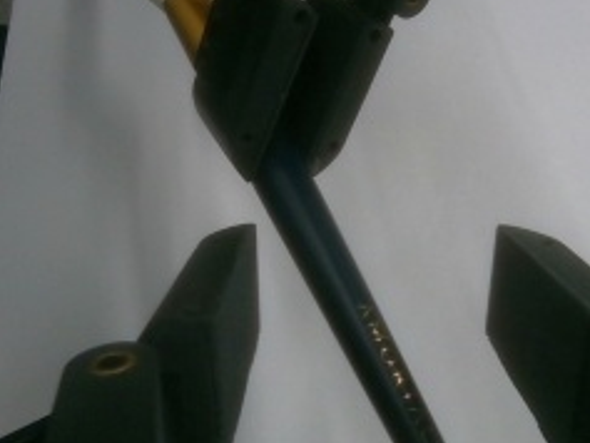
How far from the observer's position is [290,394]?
168 millimetres

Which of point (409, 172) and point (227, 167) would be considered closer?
point (227, 167)

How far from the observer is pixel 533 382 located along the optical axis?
0.278 ft

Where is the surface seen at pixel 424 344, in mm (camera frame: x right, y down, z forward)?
(47, 45, 193)

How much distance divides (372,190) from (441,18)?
0.137 metres

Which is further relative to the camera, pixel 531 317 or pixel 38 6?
pixel 38 6

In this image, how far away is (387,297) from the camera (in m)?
0.198

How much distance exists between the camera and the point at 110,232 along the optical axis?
0.176 m

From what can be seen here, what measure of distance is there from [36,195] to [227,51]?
0.097 metres

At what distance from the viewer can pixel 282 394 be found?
0.549ft

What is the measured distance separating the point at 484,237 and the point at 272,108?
149 mm

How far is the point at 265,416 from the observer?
6.39 inches

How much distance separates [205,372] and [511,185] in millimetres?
217

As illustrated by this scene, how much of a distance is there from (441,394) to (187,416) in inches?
5.33

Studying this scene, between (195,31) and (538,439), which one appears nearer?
(195,31)

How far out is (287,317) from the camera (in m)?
0.181

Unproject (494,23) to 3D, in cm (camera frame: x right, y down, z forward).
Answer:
(11.8, -11.7, 31.5)

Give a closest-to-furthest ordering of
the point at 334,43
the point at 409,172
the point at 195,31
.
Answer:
the point at 334,43 → the point at 195,31 → the point at 409,172

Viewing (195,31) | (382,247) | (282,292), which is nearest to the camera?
(195,31)

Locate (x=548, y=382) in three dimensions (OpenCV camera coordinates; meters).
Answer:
(0.039, 0.025, 0.080)

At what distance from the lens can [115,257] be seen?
0.564ft

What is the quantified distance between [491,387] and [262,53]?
0.151m

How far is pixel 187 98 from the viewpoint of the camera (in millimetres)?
212
